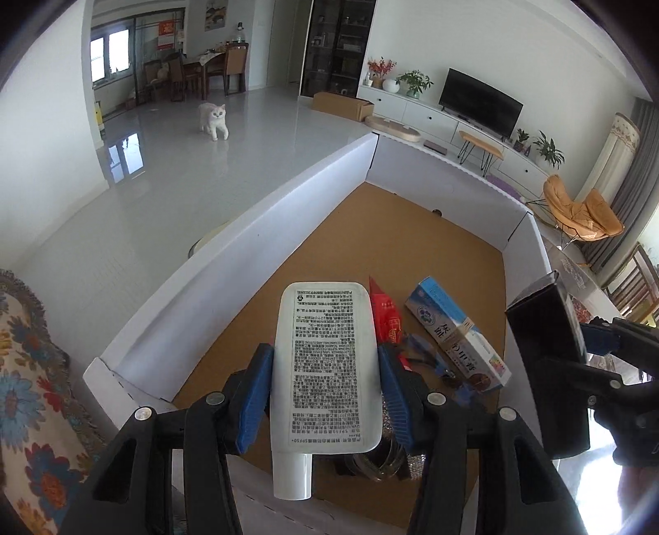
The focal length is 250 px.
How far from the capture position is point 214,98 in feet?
8.713

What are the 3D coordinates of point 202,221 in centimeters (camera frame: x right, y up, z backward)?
(-58.6, 31.1, -110.4)

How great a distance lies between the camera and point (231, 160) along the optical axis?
1.500 m

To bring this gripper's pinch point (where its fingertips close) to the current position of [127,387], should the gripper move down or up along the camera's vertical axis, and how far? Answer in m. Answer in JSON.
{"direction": "down", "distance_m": 0.028}

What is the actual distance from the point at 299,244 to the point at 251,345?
132 millimetres

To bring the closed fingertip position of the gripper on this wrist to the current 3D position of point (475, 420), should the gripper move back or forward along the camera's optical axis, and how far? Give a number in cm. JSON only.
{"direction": "back", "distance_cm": 6.8}

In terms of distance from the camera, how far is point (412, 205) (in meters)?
0.387

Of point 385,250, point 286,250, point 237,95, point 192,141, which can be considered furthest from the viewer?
point 237,95

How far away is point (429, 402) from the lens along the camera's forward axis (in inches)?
2.71

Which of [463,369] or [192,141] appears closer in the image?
[463,369]

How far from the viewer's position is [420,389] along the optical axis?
7.6cm

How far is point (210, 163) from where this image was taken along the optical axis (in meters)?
1.460

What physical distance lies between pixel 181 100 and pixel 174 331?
4.332m

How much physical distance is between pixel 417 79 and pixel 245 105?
6.659 ft

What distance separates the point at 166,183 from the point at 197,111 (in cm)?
183.7

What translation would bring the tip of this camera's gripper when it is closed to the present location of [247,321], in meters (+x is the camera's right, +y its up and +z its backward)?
(-0.068, 0.002, -0.091)

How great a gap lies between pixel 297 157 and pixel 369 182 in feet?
4.695

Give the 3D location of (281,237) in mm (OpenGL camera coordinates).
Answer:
(-40, 46, -240)

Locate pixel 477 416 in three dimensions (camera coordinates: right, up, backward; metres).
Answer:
(0.051, -0.043, -0.064)

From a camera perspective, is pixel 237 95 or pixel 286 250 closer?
pixel 286 250

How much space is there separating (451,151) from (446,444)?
2949 millimetres

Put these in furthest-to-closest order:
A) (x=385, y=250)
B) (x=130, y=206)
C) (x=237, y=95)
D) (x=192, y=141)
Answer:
1. (x=237, y=95)
2. (x=192, y=141)
3. (x=130, y=206)
4. (x=385, y=250)

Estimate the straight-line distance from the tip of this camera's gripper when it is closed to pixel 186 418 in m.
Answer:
0.080

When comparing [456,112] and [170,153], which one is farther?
[456,112]

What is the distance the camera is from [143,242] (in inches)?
37.94

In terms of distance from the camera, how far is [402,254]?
0.310 meters

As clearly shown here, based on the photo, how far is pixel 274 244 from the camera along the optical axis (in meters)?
0.233
